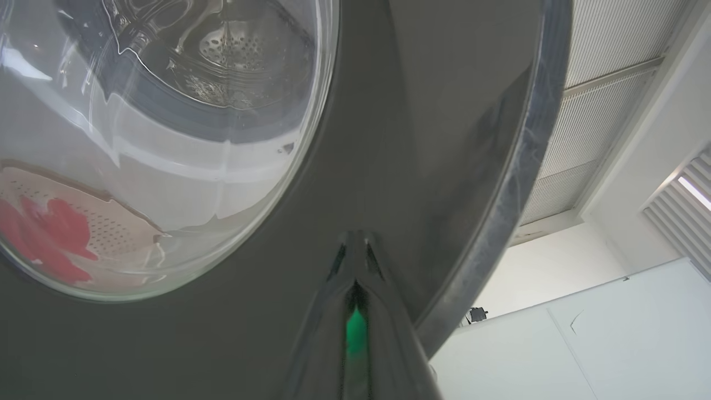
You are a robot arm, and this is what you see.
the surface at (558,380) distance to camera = 3.8 ft
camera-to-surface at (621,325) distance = 3.8 ft
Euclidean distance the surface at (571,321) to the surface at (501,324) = 1.0 ft
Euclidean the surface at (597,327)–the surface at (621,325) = 0.3 ft
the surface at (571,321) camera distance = 4.1 ft
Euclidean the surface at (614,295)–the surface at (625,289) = 0.2 ft
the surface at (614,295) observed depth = 4.0 ft
